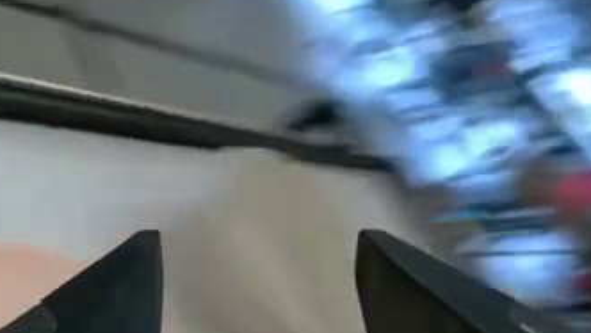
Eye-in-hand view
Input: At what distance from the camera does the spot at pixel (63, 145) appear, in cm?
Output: 36.3 cm
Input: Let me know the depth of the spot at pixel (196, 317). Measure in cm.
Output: 35.0 cm
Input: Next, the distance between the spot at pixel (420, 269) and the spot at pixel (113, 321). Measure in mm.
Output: 46 mm
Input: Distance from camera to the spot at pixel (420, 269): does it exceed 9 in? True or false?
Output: false
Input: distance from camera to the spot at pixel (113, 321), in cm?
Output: 7.0 cm
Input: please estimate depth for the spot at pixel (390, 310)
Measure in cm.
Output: 9.4 cm
